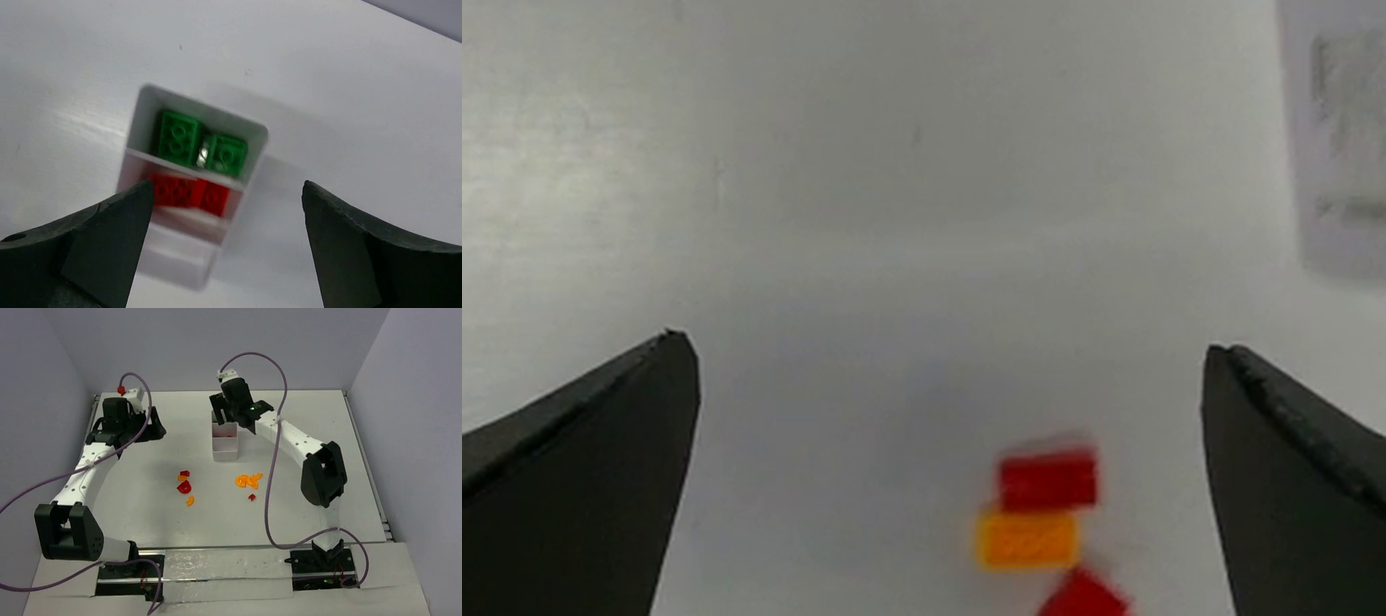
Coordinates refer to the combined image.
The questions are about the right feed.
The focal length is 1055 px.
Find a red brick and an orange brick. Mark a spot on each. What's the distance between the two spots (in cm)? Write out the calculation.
Red brick: pixel (1051, 477), depth ≈ 34.0 cm
Orange brick: pixel (1027, 539), depth ≈ 34.0 cm
Difference across the image ≈ 2.1 cm
Depth difference = 34.0 − 34.0 = 0.0 cm
Straight-line distance = √(difference across the image² + depth difference²) = √(2.1² + 0.0²) = 2.1 cm
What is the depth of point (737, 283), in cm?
32.2
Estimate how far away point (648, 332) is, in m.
0.315
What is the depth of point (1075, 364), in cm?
35.4
